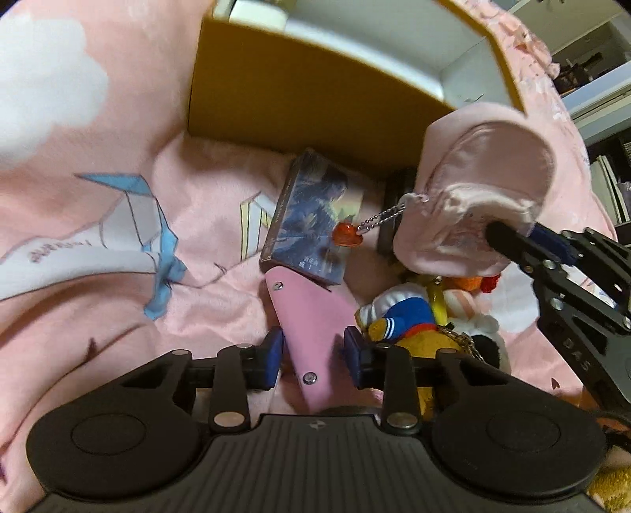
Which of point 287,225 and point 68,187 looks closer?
point 68,187

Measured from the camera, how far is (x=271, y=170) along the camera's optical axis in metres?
0.212

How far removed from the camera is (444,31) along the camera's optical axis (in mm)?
261

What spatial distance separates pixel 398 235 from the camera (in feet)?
0.637

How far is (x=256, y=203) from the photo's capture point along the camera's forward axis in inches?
7.82

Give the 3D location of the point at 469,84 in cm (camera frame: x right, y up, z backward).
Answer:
(20.2, 23.6, -29.7)

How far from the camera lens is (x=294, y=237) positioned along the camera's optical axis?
7.84 inches

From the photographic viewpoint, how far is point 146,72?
0.111 metres

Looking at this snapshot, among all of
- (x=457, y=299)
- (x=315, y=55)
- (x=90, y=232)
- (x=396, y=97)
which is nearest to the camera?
(x=90, y=232)

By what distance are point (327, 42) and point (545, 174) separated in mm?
269

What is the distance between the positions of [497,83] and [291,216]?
1.003ft

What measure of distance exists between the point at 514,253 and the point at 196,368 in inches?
6.84

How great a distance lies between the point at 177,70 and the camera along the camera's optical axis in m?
0.134

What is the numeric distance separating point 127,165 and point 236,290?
3.96 inches

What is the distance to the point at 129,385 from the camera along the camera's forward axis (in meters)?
0.067

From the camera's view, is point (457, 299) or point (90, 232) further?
point (457, 299)

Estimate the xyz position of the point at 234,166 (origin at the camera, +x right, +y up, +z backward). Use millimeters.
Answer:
(-60, 71, -201)
